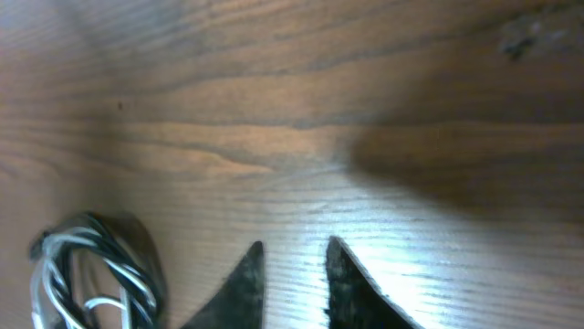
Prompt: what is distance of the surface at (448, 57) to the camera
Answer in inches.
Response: 4.3 inches

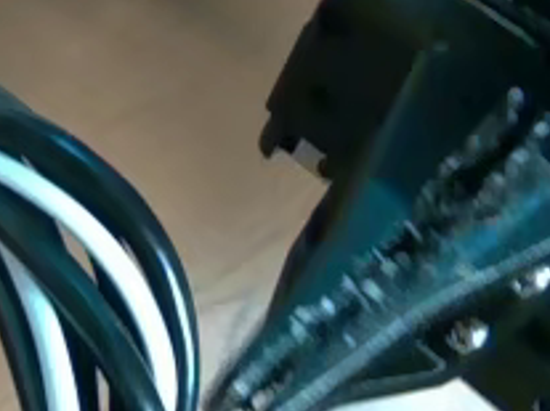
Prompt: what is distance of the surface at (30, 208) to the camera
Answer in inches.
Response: 3.5 inches

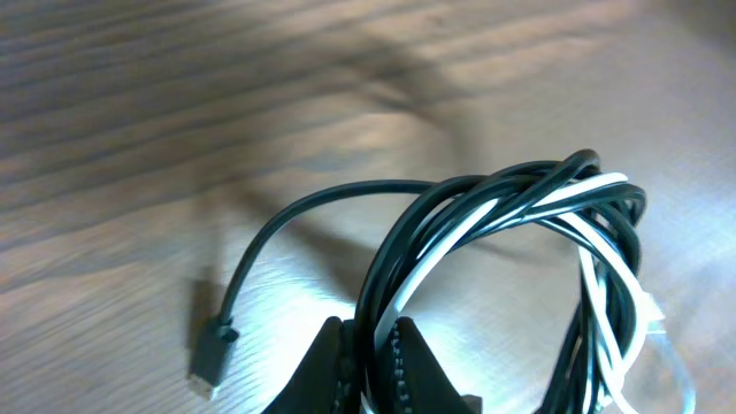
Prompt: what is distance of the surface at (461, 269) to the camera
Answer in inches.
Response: 8.0 inches

